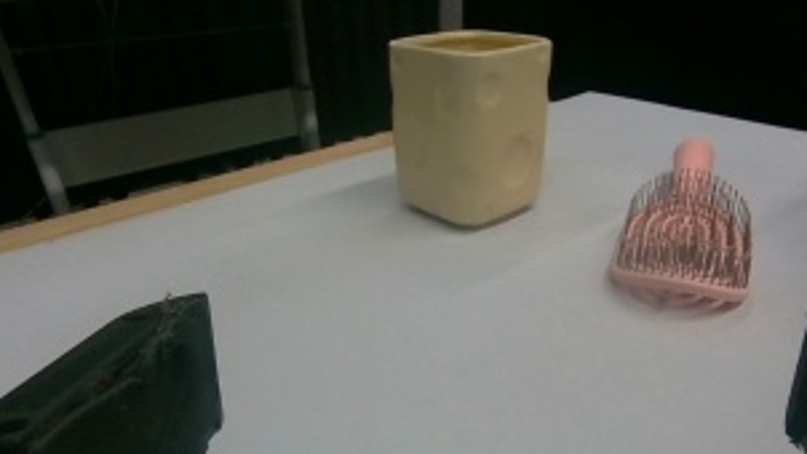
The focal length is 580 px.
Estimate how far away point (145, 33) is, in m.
1.507
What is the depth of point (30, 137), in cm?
141.0
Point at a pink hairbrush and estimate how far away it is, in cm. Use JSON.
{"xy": [682, 255], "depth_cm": 31.6}
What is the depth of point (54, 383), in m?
0.062
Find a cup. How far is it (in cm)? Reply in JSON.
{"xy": [471, 76], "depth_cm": 32.6}
